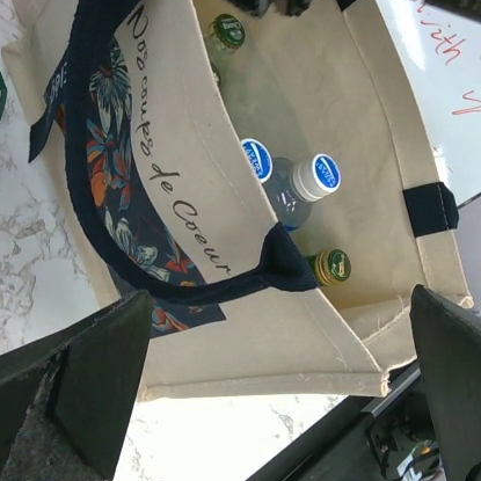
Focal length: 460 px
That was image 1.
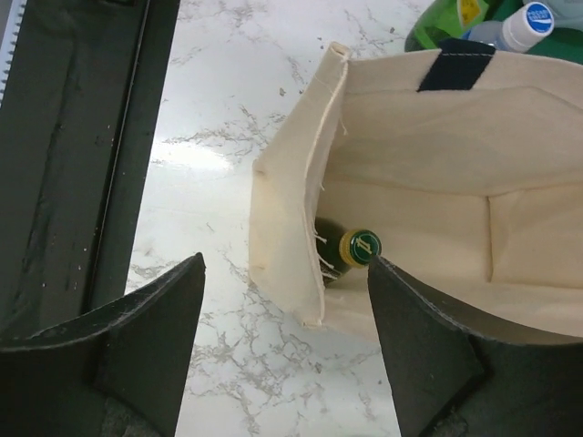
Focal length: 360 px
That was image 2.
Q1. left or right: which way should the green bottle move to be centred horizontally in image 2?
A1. Left

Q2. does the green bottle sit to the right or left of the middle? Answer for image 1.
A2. Right

